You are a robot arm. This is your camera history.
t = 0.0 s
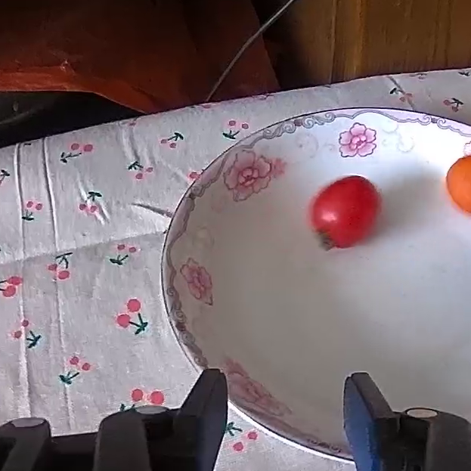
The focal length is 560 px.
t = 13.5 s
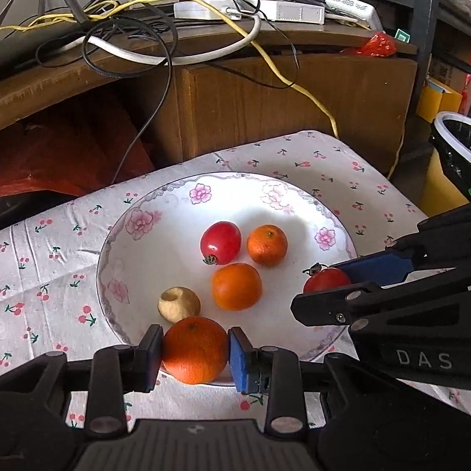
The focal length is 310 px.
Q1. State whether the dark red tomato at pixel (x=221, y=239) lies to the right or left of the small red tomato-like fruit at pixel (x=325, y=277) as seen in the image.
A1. Left

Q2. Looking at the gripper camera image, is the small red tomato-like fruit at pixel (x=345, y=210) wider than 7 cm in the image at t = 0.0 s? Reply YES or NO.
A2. NO

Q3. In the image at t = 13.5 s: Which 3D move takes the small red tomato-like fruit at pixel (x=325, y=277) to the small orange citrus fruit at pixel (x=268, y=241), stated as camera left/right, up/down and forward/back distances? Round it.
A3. Left by 2 cm; up by 2 cm; forward by 6 cm

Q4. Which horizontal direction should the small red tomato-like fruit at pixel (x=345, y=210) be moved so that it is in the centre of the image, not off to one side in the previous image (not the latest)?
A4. Left

